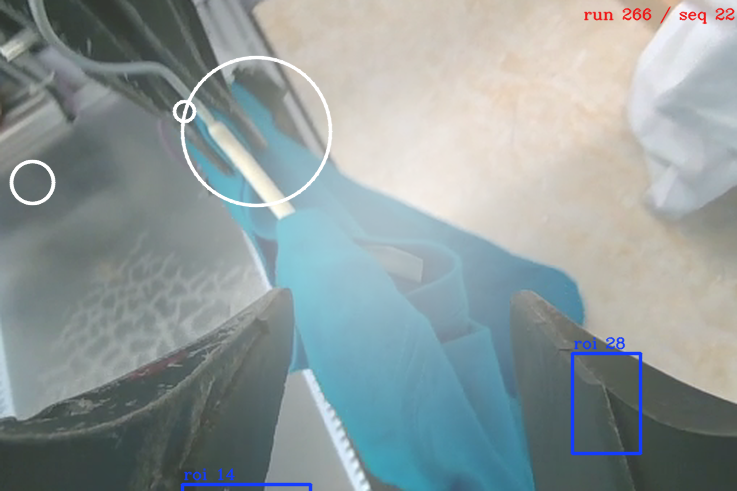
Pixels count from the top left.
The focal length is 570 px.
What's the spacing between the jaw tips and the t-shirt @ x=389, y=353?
0.03m
